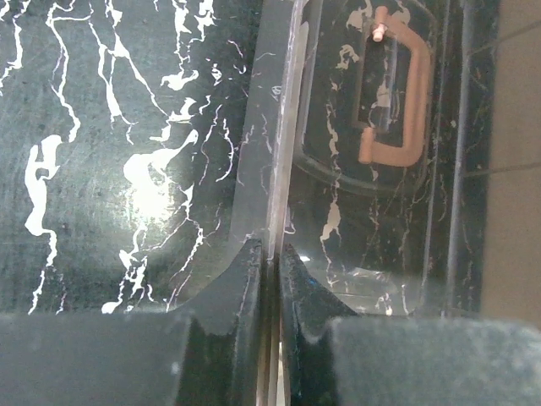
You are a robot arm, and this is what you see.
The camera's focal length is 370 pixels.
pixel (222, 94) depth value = 23 cm.
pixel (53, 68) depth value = 19 cm.
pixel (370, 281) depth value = 27 cm.
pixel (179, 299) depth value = 21 cm.
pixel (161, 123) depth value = 22 cm.
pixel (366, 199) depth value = 27 cm.
